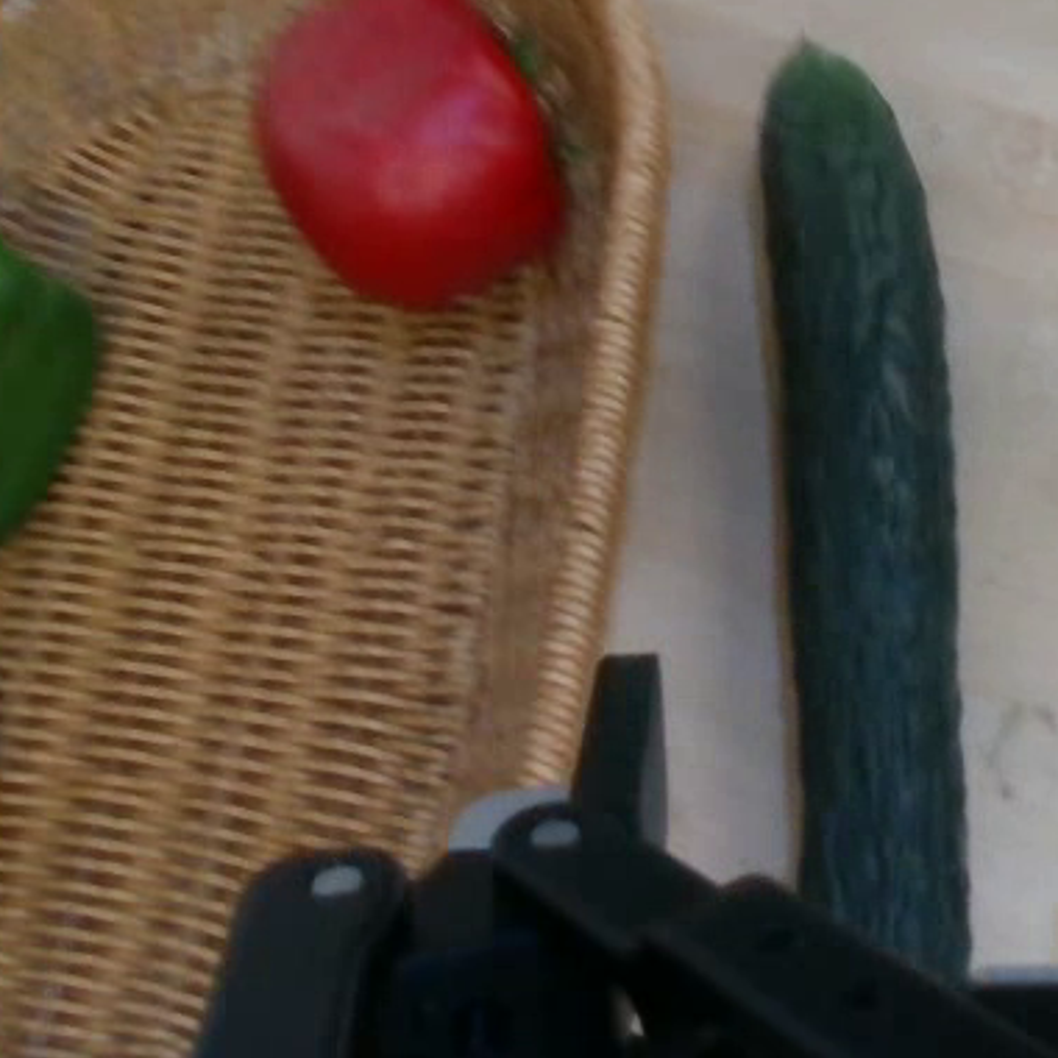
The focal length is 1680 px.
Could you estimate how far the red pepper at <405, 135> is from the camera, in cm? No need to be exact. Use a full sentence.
Seen from the camera, the red pepper at <405, 135> lies at a depth of 37 cm.
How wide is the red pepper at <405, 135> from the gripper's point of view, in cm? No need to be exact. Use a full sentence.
The physical width of the red pepper at <405, 135> comes out to 6 cm.
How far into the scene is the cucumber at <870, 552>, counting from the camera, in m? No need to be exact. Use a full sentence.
Seen from the camera, the cucumber at <870, 552> lies at a depth of 0.35 m.
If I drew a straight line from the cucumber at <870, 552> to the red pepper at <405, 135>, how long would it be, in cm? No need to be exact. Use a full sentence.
The vector from the cucumber at <870, 552> to the red pepper at <405, 135> has a length of 14 cm.
